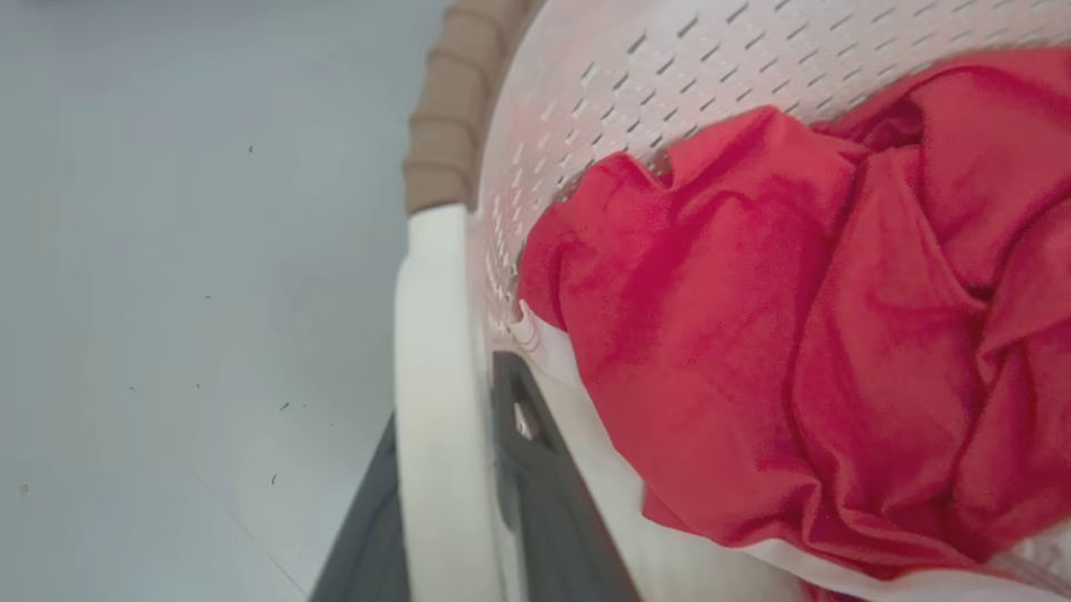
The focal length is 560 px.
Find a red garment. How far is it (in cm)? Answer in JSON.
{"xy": [875, 310], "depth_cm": 16.1}
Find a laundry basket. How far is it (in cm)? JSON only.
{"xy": [695, 42], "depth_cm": 13.4}
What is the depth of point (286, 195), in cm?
23.7
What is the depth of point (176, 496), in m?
0.231
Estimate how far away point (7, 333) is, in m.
0.231
